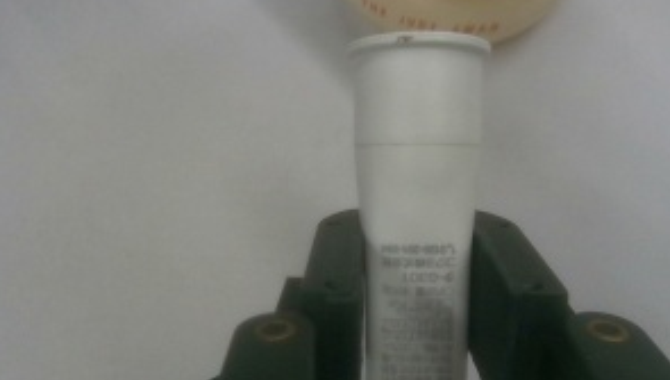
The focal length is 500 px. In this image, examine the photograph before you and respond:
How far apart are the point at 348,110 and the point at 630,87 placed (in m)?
0.114

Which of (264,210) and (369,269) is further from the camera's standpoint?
(264,210)

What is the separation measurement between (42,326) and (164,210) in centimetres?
5.7

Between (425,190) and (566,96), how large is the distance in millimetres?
149

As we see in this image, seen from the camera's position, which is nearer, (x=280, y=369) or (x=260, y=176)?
(x=280, y=369)

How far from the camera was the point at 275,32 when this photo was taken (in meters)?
0.219

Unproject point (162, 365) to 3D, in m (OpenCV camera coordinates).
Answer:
(-0.058, 0.059, 0.168)

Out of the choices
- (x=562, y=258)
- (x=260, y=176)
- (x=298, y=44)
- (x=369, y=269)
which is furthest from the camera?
(x=298, y=44)

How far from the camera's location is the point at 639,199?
17.5 centimetres

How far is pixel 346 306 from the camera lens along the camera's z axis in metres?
0.071

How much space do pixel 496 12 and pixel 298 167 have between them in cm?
9.2

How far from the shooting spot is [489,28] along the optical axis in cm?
18.5

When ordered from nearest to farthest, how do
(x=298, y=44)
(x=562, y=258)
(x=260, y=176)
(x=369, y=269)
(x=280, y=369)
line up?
(x=280, y=369), (x=369, y=269), (x=562, y=258), (x=260, y=176), (x=298, y=44)

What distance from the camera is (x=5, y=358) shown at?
17.4 centimetres

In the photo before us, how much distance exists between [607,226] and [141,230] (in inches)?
6.74

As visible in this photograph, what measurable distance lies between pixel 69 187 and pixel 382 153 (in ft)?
0.541

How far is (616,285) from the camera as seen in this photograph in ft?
0.537

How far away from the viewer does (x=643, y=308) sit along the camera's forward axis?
0.524ft

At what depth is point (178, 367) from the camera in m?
0.167

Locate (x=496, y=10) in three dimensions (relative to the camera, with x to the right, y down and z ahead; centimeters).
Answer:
(5.8, -6.4, 17.7)

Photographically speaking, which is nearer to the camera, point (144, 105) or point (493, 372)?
point (493, 372)

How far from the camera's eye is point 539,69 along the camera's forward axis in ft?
0.657

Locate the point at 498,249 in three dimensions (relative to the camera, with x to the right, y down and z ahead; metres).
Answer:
(0.027, 0.010, 0.081)
